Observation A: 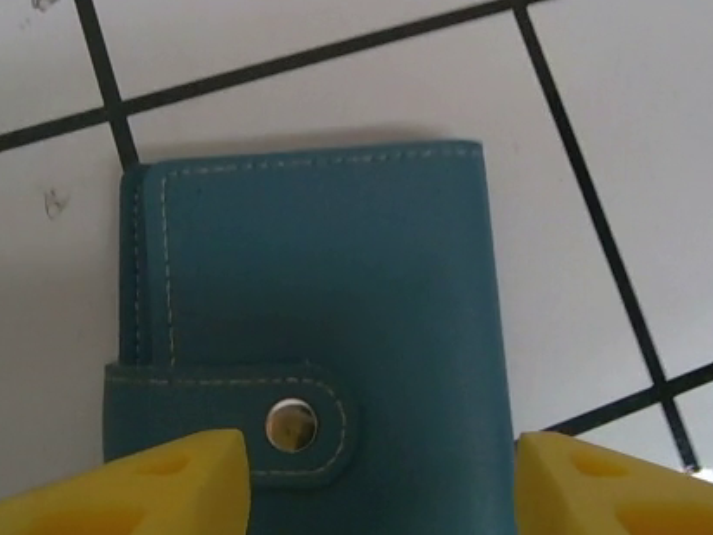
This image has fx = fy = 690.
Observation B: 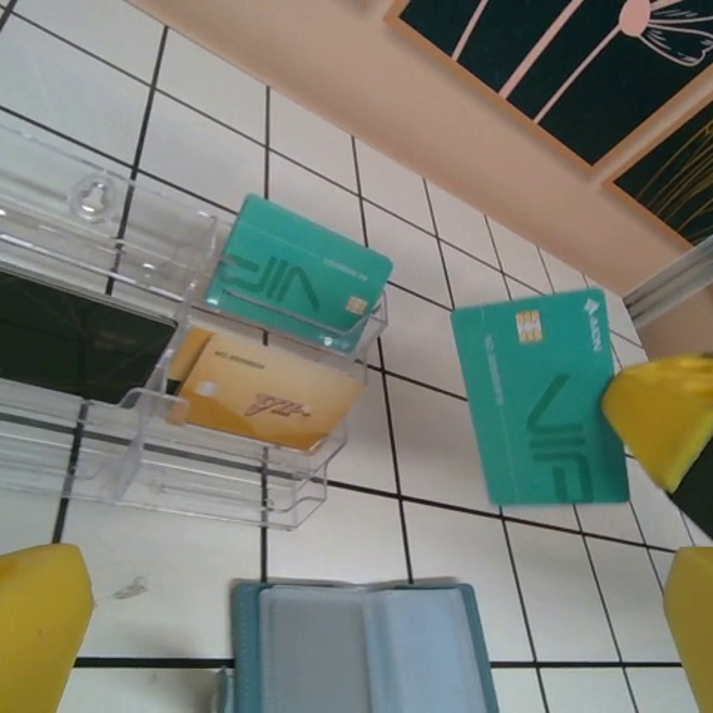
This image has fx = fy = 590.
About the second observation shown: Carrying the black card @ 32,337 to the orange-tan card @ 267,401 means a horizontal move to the right in the frame.
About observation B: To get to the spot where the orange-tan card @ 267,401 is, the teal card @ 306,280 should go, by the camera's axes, 19 millimeters to the left, 61 millimeters down and 3 millimeters back.
